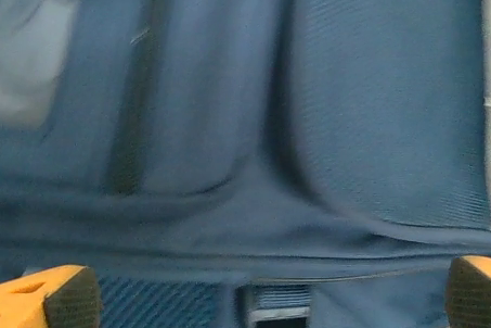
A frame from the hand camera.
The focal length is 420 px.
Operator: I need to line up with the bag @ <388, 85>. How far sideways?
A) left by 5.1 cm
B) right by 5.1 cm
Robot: B)
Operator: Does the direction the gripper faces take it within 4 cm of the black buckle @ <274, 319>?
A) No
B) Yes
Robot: A)
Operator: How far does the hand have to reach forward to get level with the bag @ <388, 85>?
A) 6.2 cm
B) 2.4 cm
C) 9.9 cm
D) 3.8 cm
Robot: C)
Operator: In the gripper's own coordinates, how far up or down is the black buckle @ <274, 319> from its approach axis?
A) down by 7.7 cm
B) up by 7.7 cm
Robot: A)
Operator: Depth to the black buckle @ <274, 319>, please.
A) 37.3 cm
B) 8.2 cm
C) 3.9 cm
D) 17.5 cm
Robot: D)
